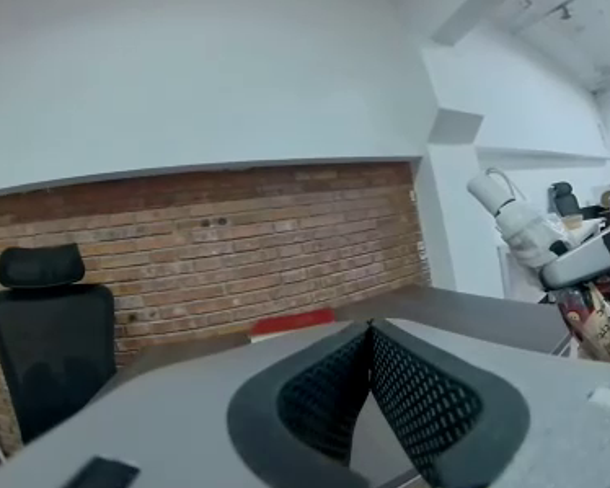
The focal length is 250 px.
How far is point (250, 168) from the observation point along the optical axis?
1167mm

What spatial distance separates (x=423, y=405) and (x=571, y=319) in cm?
19.5

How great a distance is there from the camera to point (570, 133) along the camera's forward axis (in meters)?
1.731

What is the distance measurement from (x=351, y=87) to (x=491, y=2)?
0.978m

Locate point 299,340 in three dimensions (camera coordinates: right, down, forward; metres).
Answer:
(-0.003, 0.039, 0.103)

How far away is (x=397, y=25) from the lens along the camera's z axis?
119.7 cm

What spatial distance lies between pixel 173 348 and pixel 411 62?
1785 mm

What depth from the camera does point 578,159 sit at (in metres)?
1.846

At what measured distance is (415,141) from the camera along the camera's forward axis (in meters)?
1.200

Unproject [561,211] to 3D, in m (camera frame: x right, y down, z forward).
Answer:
(2.433, -0.198, 1.552)

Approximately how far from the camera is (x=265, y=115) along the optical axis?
104.0 centimetres

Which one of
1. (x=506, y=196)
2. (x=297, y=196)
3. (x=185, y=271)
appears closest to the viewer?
(x=506, y=196)

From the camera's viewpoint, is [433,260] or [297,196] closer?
[297,196]

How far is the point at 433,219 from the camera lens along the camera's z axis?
4.088 feet

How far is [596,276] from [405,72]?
4.932 feet

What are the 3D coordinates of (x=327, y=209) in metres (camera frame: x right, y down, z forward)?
(0.107, -0.171, 1.240)

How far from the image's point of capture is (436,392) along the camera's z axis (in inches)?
2.66

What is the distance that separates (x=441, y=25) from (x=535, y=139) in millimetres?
1551

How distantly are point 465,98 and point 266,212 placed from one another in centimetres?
127.2

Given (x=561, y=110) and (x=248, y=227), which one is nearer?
(x=248, y=227)

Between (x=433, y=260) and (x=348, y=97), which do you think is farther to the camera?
(x=433, y=260)

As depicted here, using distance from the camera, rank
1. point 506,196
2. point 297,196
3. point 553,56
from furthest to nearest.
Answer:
1. point 553,56
2. point 297,196
3. point 506,196

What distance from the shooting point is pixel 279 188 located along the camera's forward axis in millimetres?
1194
